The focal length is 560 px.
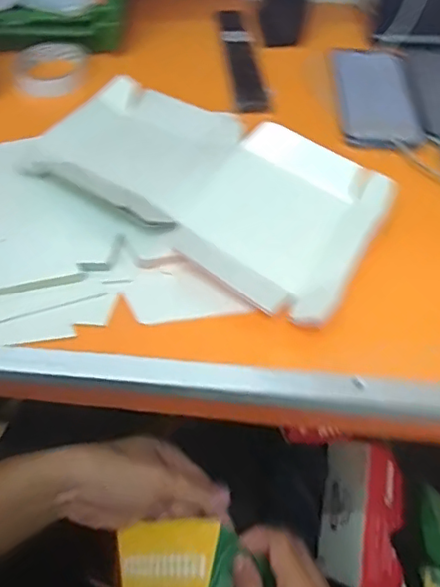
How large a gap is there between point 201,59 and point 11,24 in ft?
0.759

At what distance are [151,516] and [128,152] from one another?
0.326 meters

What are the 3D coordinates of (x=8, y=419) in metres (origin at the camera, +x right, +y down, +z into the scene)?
(-0.288, 0.163, 0.799)

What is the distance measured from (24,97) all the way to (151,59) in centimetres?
15.9

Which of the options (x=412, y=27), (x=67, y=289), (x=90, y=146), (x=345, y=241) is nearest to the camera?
(x=67, y=289)

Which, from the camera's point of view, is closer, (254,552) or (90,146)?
(254,552)

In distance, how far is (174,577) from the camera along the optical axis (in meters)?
0.490

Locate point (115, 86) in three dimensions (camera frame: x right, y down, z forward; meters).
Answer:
(-0.112, -0.224, 0.571)

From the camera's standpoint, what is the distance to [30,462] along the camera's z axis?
1.535ft

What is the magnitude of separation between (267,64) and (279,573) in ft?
1.621

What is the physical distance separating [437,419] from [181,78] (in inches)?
16.42

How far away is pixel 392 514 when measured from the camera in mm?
878

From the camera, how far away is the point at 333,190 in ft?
1.673

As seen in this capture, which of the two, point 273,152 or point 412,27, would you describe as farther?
point 412,27

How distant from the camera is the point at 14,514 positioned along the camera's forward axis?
1.537ft

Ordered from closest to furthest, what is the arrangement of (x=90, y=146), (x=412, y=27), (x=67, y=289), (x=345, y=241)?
1. (x=67, y=289)
2. (x=345, y=241)
3. (x=90, y=146)
4. (x=412, y=27)

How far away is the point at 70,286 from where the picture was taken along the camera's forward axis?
1.493 feet

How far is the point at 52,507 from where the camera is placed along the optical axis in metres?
0.477

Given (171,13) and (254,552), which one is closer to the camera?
(254,552)

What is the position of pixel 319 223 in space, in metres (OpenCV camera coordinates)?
(0.086, -0.066, 0.510)

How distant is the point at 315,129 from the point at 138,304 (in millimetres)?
276

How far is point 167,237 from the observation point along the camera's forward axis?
18.81 inches

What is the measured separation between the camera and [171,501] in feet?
1.673
